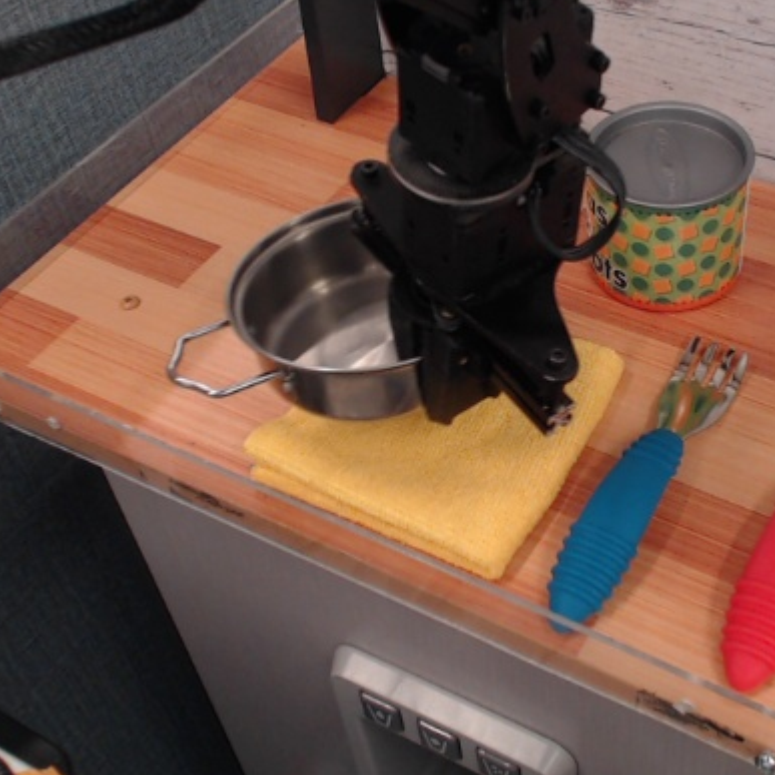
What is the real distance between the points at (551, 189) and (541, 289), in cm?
3.2
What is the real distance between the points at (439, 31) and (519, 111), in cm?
3.1
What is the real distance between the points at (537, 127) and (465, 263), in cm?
5.1
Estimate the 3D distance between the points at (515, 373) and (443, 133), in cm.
8.2
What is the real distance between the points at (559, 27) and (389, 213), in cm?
10.6
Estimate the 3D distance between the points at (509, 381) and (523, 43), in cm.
11.7
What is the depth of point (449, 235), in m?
0.331
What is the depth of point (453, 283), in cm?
34.4
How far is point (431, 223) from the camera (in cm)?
33.7
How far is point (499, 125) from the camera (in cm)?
30.4
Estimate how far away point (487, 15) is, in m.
0.264
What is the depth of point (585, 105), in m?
0.320
